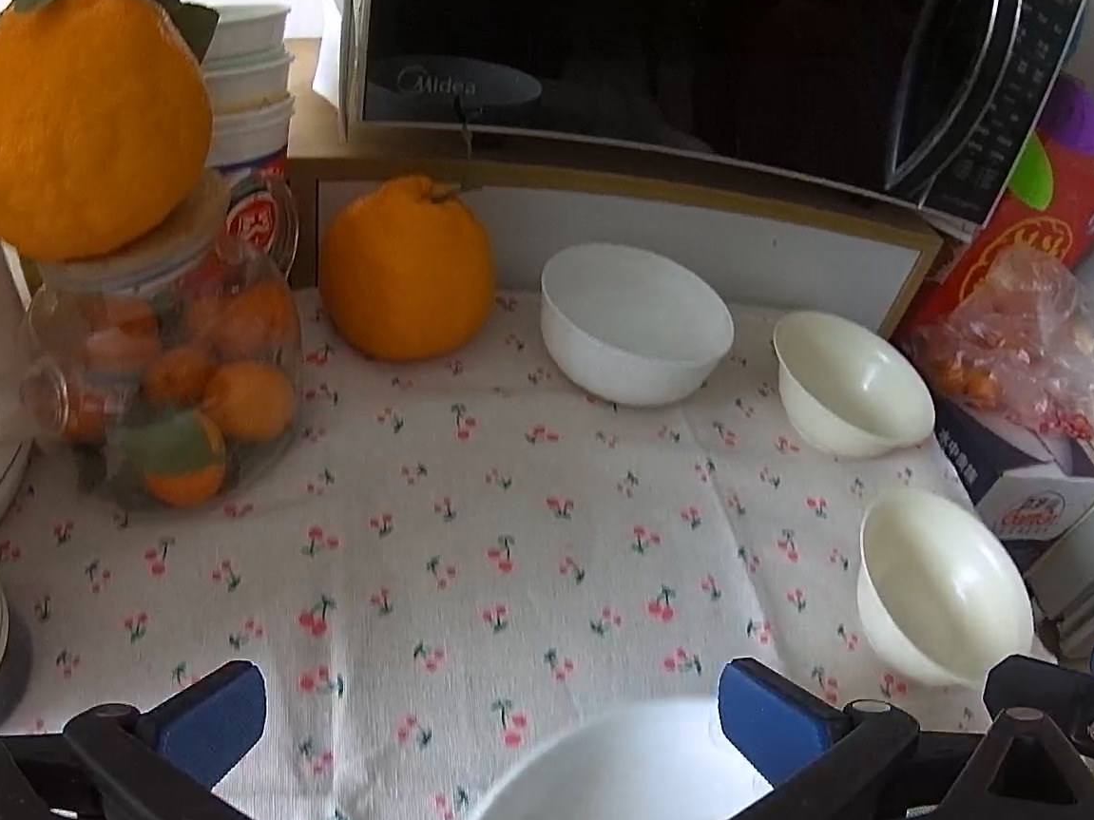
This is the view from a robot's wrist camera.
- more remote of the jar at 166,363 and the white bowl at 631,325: The white bowl.
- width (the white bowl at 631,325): 4.1 in.
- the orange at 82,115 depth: 6.2 in.
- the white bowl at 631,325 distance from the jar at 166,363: 10.5 in.
